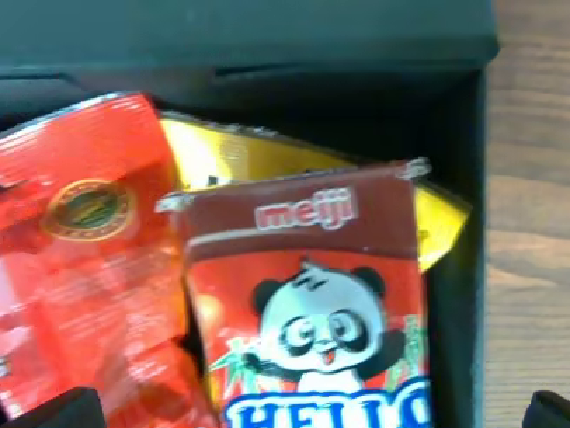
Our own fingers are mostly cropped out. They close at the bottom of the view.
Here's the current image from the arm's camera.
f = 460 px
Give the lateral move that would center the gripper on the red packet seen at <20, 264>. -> 0.085 m to the left
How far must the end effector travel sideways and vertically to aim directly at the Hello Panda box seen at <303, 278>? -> 0.001 m to the left and 0.013 m up
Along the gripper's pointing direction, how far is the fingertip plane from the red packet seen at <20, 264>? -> 0.048 m
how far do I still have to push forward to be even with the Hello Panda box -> 0.034 m
